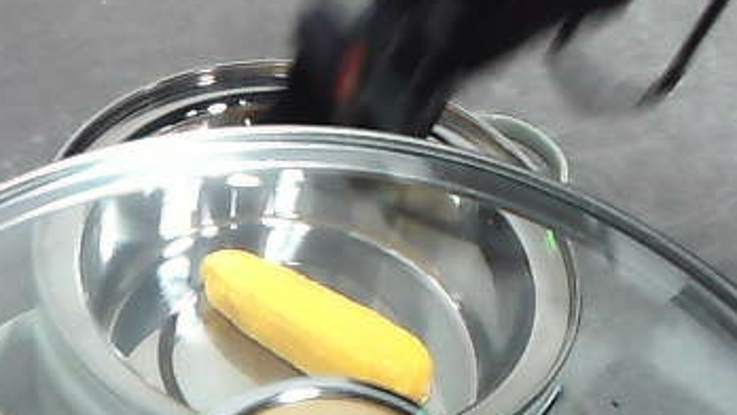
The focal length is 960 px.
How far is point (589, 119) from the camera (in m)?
0.72
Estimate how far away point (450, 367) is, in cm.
48.9
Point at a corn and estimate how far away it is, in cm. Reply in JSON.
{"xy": [316, 322], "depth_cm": 43.0}
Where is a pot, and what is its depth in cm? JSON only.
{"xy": [87, 363], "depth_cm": 35.7}
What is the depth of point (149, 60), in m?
0.69
